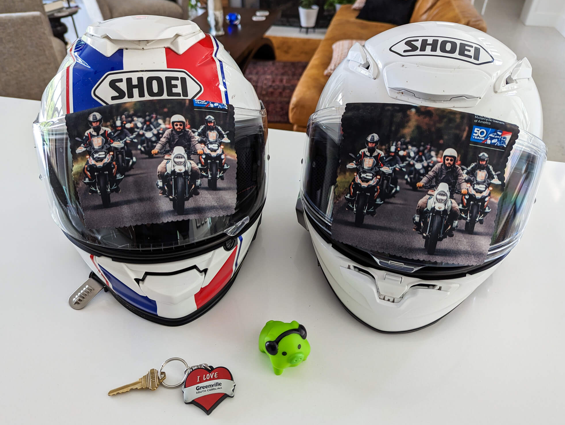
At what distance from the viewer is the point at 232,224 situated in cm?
75

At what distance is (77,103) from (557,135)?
274cm

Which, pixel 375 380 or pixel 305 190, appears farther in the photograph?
pixel 305 190

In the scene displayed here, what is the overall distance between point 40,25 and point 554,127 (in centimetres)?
295

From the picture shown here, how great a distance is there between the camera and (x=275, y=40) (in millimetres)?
3845

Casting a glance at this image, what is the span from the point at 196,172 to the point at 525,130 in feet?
1.82

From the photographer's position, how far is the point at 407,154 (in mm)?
631

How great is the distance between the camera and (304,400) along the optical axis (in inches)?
25.5

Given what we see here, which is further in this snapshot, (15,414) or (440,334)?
(440,334)

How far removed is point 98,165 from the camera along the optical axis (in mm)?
653

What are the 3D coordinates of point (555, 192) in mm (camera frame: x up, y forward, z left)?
(54, 1129, -745)

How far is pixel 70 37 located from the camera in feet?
12.0

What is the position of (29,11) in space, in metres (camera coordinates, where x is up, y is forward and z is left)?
(1.14, 2.30, 1.43)

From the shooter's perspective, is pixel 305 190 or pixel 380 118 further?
pixel 305 190

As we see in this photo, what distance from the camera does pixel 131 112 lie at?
661 mm

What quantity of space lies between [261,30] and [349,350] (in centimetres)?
249

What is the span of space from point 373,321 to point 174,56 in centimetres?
59

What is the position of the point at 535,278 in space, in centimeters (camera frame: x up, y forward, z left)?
(-14, 88, -54)

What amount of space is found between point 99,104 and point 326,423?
62 cm

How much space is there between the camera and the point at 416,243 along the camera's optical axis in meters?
0.64

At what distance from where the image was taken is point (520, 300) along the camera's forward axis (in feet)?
2.70
